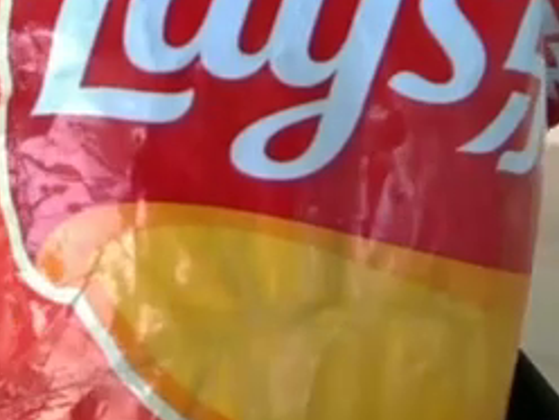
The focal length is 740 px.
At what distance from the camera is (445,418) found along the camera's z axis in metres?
0.071

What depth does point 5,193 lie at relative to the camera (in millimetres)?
59

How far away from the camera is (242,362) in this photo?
63 mm

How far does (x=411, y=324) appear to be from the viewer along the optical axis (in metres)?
0.068

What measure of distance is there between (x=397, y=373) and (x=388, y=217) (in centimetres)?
1.4

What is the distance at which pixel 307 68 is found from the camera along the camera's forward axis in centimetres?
6.2

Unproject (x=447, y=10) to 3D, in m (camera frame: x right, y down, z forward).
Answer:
(0.013, -0.016, 0.065)

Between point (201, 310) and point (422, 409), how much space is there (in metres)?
0.023

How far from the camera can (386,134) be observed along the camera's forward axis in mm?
65

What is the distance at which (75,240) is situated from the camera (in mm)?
59

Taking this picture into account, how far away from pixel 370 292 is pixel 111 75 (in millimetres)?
29

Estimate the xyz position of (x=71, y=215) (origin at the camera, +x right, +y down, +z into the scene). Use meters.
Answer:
(-0.017, 0.000, 0.059)

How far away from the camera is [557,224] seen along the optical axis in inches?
18.19

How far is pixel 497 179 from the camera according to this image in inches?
2.73

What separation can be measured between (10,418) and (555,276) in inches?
15.40

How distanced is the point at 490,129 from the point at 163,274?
3.1cm

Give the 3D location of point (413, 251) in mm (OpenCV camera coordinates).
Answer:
(11, 4, 67)

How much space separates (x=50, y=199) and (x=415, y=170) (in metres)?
0.031
